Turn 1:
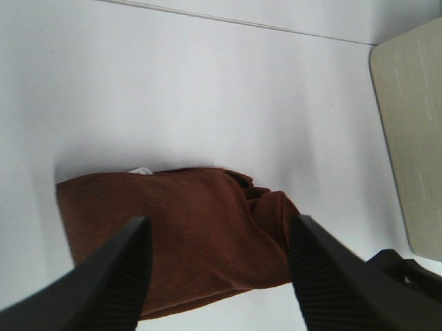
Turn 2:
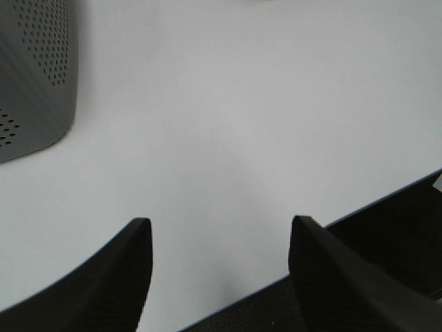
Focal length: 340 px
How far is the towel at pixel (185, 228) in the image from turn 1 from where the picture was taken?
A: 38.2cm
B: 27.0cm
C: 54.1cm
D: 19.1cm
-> B: 27.0cm
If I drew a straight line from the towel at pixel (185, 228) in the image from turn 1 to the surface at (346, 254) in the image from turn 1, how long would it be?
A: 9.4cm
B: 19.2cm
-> B: 19.2cm
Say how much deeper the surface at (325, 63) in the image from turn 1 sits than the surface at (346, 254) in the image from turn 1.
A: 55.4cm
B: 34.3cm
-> B: 34.3cm
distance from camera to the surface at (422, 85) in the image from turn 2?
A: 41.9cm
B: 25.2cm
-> A: 41.9cm
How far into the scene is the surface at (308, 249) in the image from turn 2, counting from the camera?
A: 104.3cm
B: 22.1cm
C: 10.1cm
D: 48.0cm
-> C: 10.1cm
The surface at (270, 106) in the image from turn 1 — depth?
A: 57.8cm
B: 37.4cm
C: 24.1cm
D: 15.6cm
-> B: 37.4cm
